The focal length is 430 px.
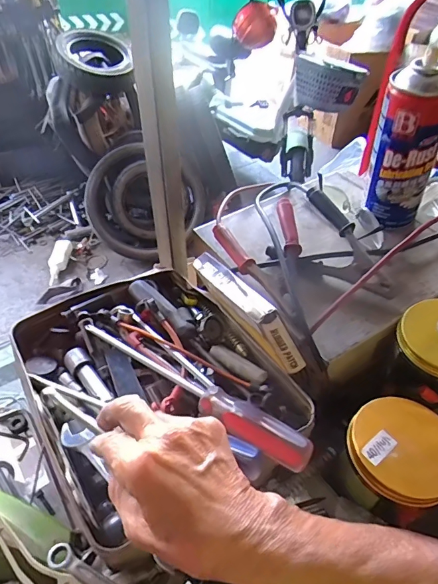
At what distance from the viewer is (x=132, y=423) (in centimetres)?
28.3

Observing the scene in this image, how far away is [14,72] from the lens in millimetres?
2225

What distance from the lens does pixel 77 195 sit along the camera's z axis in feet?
7.907

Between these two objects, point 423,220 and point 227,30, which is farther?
point 227,30

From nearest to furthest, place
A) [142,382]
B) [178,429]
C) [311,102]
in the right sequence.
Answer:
[178,429] → [142,382] → [311,102]

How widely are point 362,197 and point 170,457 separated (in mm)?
413

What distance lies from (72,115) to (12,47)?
471mm

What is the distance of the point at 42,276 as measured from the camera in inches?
80.20

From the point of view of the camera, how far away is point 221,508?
249 mm

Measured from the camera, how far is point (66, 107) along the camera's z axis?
6.904 ft

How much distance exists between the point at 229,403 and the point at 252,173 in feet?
8.791

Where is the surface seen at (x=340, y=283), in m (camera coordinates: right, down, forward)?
(0.124, -0.009, 0.437)

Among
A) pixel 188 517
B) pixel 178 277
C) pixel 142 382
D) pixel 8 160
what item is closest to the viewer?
pixel 188 517

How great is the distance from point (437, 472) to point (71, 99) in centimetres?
231.8

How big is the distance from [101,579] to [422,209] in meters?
0.631

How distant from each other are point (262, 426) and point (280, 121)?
8.145 ft

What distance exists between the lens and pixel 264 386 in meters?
0.388

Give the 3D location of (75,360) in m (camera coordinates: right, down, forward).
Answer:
(-0.136, 0.065, 0.406)

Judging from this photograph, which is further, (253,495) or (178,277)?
(178,277)

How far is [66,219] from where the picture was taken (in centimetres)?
234.4

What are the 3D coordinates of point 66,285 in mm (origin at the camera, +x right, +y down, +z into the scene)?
(-689, -30, 1932)

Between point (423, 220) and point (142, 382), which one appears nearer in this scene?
point (142, 382)

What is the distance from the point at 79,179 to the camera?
8.020 feet
